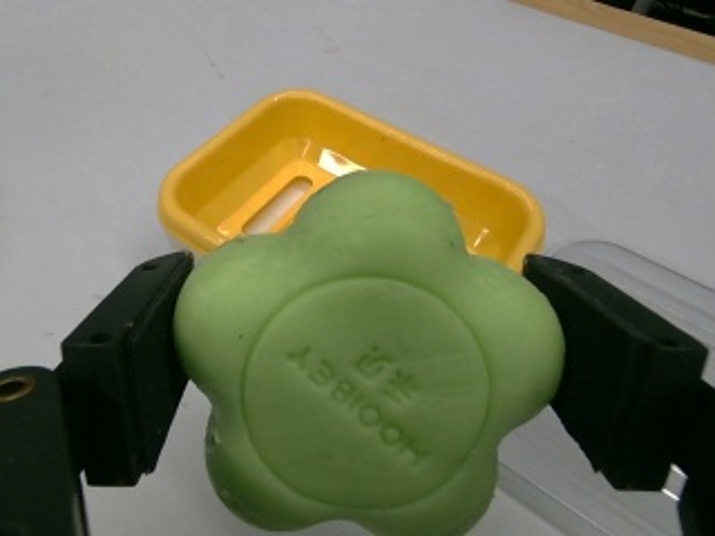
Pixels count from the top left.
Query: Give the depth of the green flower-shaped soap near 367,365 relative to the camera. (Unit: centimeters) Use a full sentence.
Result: In this image, the depth of the green flower-shaped soap near 367,365 is roughly 6.9 centimeters.
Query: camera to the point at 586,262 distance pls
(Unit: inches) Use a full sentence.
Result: From the lens, the point at 586,262 is about 8.4 inches away.
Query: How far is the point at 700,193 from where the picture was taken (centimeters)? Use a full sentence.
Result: From the viewpoint of this photo, the point at 700,193 is 24.5 centimeters away.
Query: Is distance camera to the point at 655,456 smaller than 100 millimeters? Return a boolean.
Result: True
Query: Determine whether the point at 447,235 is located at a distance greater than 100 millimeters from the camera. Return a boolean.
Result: False
